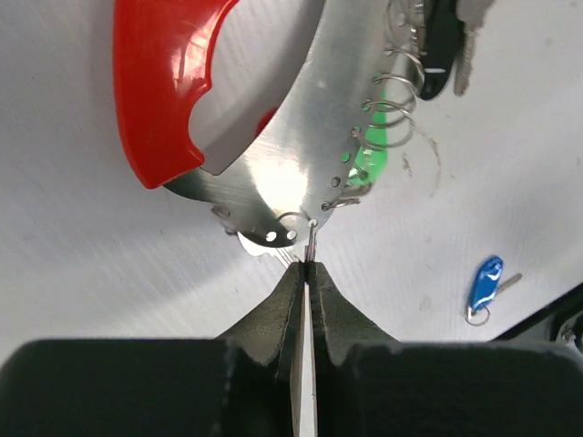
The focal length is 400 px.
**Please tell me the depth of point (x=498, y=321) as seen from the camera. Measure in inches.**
12.7

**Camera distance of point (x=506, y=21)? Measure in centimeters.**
16.2

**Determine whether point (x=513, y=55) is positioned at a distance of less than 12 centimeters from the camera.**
no

